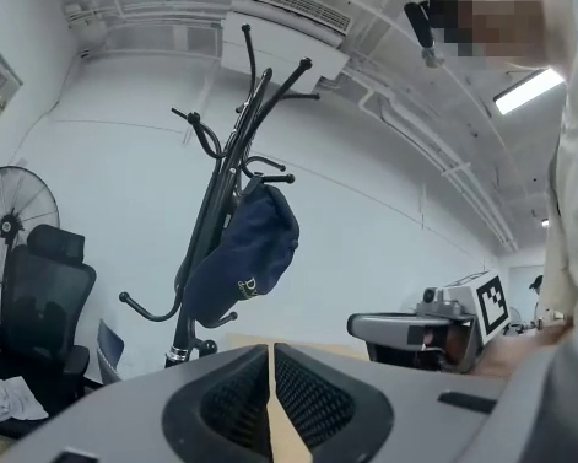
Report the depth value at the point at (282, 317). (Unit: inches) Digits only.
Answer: 49.1
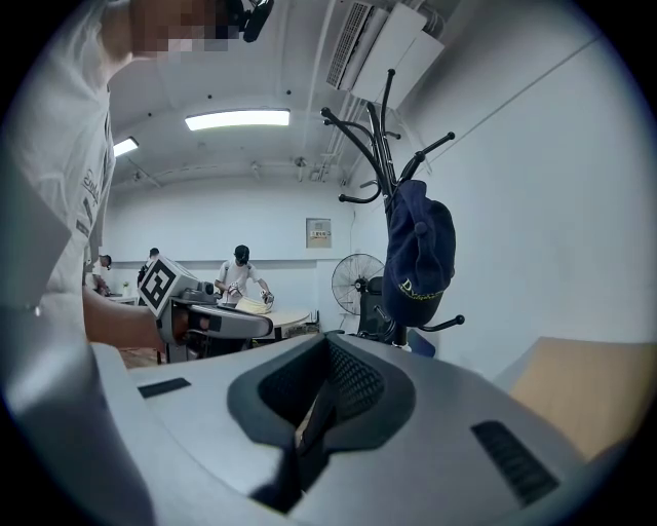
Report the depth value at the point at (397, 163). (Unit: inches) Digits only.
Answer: 61.5
